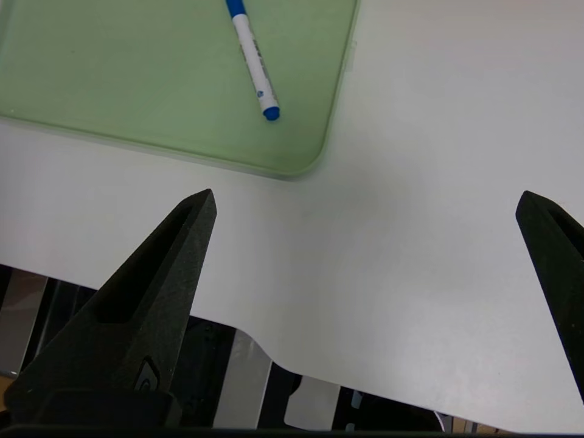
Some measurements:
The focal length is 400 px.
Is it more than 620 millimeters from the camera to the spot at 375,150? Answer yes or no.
no
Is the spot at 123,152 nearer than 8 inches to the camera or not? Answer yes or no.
no
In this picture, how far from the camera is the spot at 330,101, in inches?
14.4 inches
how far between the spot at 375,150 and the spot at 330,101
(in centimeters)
6.3 centimeters
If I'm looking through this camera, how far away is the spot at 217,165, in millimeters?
385 millimeters
